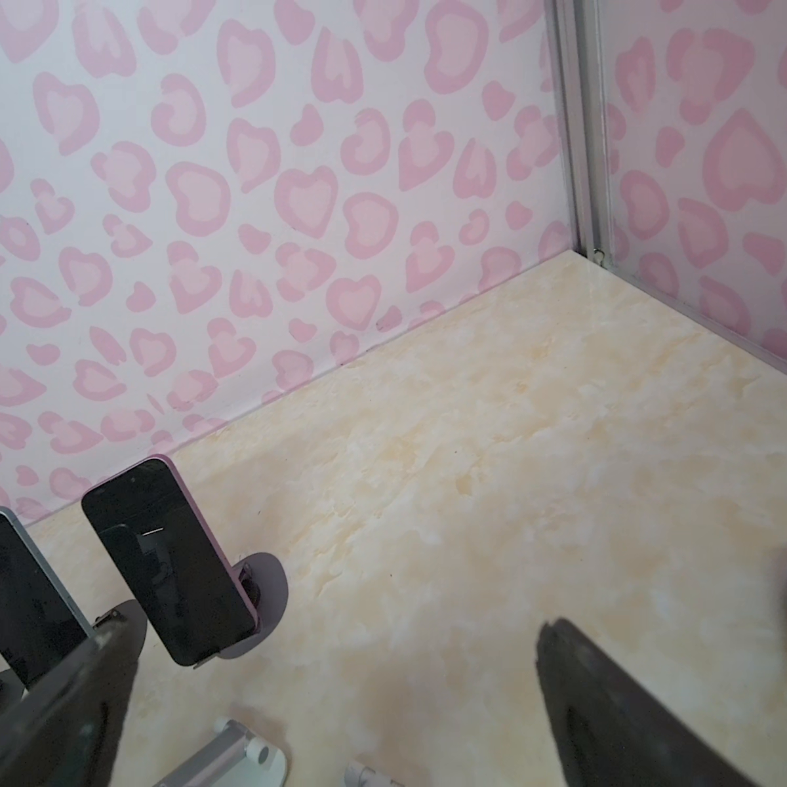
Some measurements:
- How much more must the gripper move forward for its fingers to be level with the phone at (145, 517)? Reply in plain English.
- Ignoring sideways offset, the phone at (145, 517) is ahead of the fingertips along the gripper's axis by 18.1 centimeters.
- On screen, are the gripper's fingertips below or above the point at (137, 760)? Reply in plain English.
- In the photo, the gripper's fingertips are above the point at (137, 760).
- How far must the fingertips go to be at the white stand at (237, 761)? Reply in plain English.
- The white stand at (237, 761) is located 25.3 centimeters from the end effector's fingertips.
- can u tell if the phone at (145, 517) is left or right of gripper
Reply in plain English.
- Horizontally, the phone at (145, 517) is offset from the gripper to the left.
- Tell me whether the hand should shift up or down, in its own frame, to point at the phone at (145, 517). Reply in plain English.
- In the gripper frame, the vertical direction toward the phone at (145, 517) is down.
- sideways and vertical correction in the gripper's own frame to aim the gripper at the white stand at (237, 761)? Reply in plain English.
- The sideways and vertical offset from the gripper's axis to the white stand at (237, 761) is 5.8 centimeters left and 23.0 centimeters down.
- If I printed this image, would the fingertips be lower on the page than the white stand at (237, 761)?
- No.
